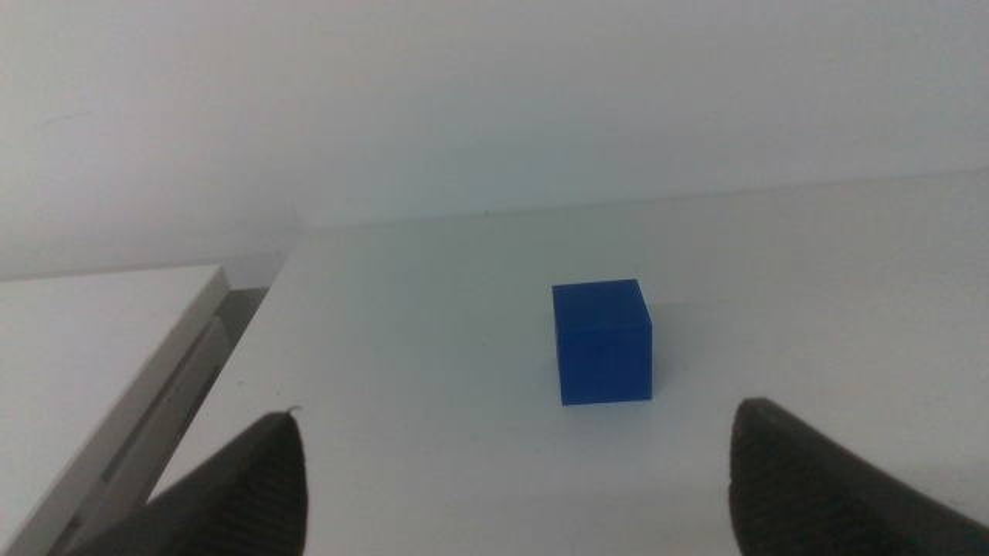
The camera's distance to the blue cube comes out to 37 centimeters.
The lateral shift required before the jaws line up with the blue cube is 5 centimeters right.
